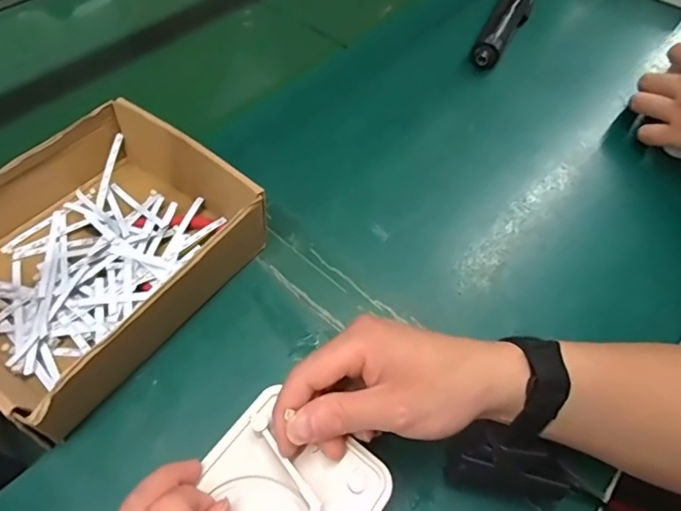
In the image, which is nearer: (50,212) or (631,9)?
(50,212)

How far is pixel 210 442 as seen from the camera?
342mm

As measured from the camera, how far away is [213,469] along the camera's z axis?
11.53 inches

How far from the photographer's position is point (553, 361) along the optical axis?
30.0 centimetres

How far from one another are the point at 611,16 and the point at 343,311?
59.6 centimetres

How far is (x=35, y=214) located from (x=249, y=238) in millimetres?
183

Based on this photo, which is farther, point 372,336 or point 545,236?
point 545,236

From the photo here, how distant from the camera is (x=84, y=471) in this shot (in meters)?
0.322

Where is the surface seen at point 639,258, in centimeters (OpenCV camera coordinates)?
(28.1, 0.2, 48.4)

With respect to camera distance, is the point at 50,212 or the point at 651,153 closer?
the point at 50,212

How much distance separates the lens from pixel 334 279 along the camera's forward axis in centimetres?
41.9

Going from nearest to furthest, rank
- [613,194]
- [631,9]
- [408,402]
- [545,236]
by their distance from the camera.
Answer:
1. [408,402]
2. [545,236]
3. [613,194]
4. [631,9]

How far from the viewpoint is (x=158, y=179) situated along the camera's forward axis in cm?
45.5

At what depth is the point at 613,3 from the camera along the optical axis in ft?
2.319

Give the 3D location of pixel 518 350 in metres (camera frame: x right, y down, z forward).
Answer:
(0.108, 0.057, 0.312)

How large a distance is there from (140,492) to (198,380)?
11.8cm

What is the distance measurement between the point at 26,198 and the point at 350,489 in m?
0.339

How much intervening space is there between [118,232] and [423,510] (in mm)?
302

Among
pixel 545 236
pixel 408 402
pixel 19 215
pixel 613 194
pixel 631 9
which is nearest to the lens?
pixel 408 402

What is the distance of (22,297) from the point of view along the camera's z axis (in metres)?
0.374

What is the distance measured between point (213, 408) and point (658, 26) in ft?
2.407

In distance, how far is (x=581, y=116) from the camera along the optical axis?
0.532 meters

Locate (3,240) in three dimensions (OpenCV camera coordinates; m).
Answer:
(-0.278, -0.013, 0.402)
